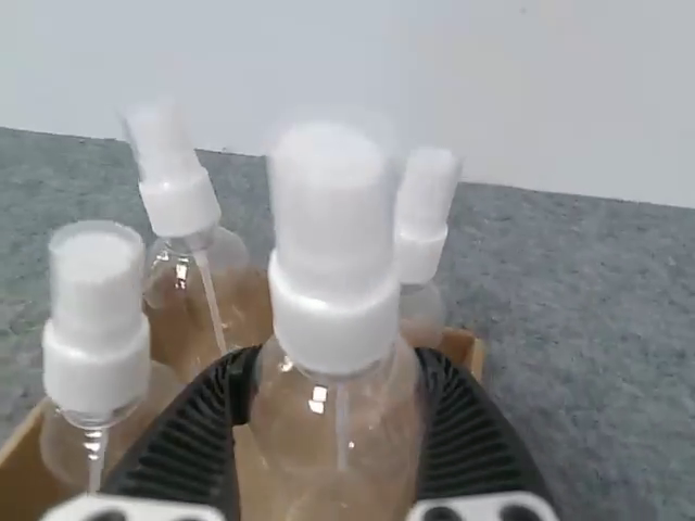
Input: Depth to pixel <583, 455>, please.
Options: 1.01 m | 0.23 m | 0.49 m
Output: 0.23 m
Input: Tell me the distance between pixel <38, 289> and pixel <609, 419>.
Options: 0.62 m | 0.32 m
Output: 0.32 m
Input: Need to know if pixel <242, 42> is further from the camera than pixel <38, 289>.
Options: No | Yes
Output: Yes
Input: Is pixel <609, 419> in front of pixel <568, 283>, as seen from the camera?
Options: Yes | No
Output: Yes
Input: What's the z-distance of pixel <614, 266> from the camera?
Options: 0.33 m | 0.50 m
Output: 0.33 m
